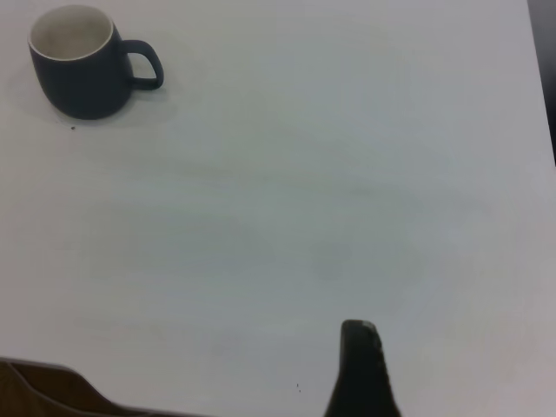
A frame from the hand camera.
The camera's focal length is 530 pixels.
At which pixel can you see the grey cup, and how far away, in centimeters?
x=82, y=62, 50.0 centimetres
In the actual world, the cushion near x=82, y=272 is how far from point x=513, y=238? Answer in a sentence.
I don't see the cushion anywhere in the frame.
